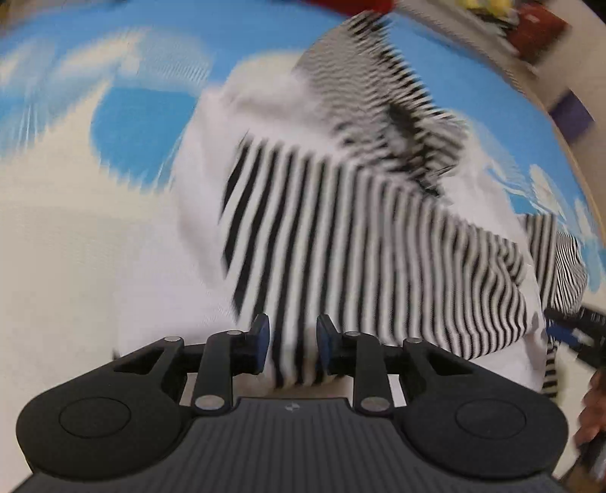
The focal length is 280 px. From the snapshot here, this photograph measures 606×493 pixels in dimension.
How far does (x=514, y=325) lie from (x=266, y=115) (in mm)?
367

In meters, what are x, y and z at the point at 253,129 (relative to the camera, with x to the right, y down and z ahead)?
(-0.042, -0.122, 0.260)

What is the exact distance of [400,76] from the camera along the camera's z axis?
379mm

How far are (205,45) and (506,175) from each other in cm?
54.7

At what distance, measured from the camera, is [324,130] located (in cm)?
27.7

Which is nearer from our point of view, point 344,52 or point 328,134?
point 328,134

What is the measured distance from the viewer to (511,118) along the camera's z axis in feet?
1.799

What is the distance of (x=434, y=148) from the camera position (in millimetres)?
285

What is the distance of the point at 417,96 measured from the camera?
0.369 m

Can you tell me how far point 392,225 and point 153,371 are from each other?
0.782 feet

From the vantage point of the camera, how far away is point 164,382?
67mm

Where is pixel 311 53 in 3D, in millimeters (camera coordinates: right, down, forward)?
(22, -294, 343)

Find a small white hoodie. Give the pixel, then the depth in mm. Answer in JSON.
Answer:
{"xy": [197, 235], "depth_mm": 206}

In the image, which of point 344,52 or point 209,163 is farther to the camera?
point 344,52

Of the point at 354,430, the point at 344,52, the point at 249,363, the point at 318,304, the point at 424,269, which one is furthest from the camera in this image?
the point at 344,52

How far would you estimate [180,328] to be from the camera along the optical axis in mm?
178

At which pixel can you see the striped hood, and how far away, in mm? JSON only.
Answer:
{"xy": [364, 72], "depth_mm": 347}

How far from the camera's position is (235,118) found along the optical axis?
0.254 metres

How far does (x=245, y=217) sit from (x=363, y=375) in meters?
0.170
